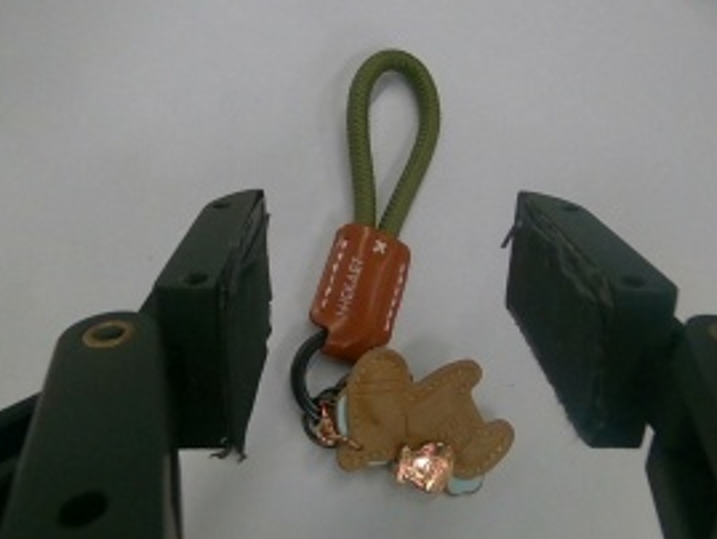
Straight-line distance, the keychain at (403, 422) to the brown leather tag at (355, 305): 4 cm.
